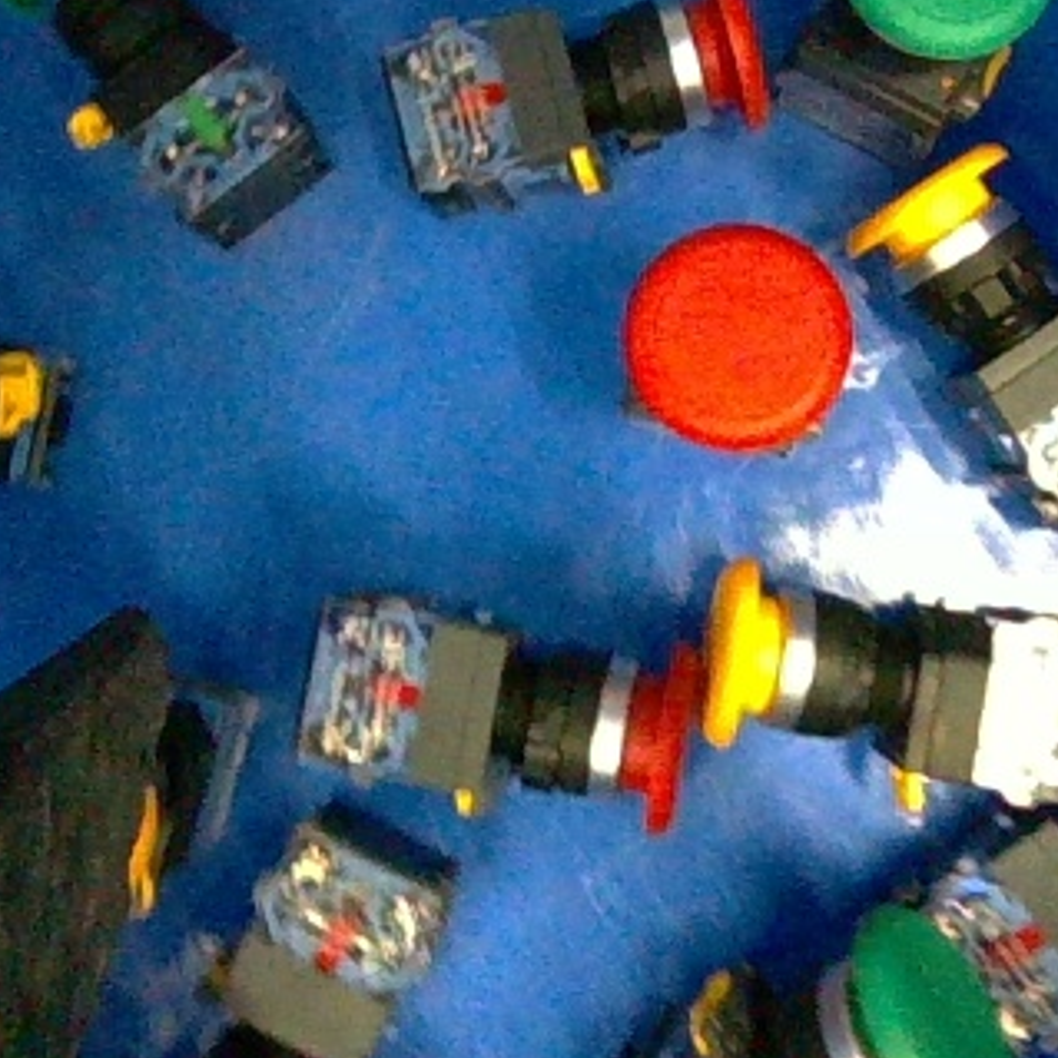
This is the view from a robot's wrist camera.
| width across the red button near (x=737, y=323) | 3.7 cm |
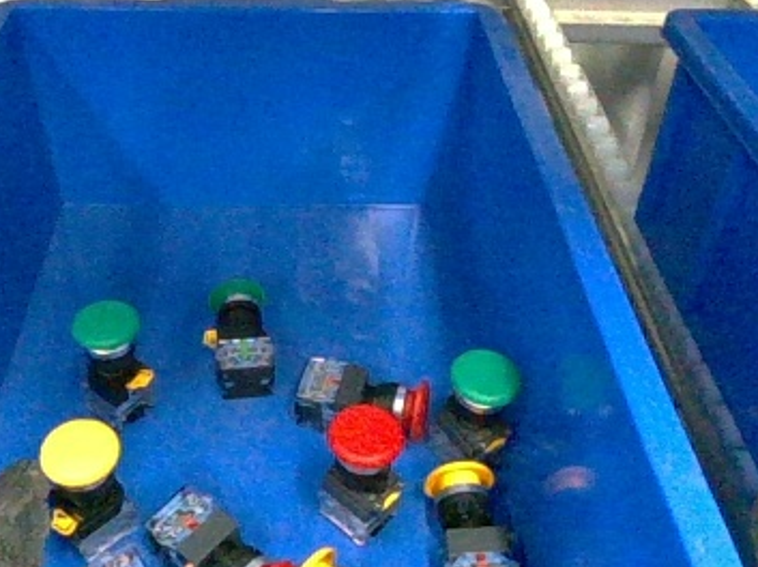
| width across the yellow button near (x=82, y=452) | 3.9 cm |
